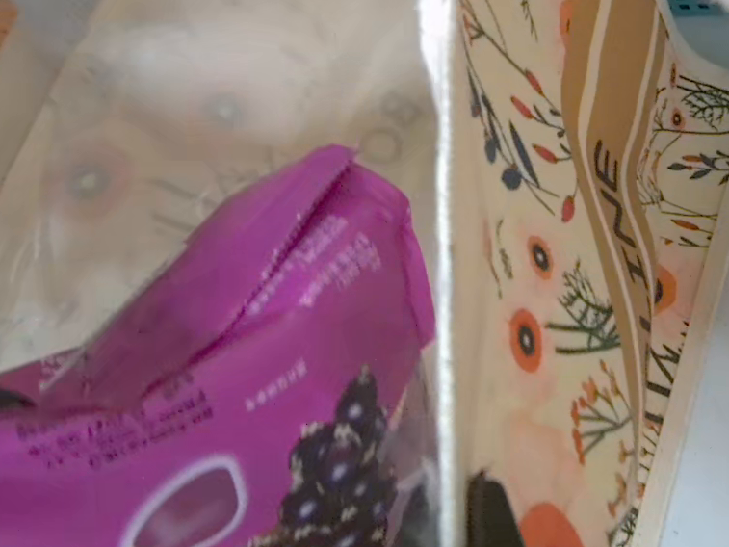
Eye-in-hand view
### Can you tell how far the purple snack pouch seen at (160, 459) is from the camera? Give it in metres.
0.159

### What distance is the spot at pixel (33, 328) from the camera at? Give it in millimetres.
249

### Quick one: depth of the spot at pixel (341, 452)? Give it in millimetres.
189

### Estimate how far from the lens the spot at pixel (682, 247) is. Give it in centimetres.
32.3

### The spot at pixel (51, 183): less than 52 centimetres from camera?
yes

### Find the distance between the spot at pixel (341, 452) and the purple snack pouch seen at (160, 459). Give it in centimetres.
5.0

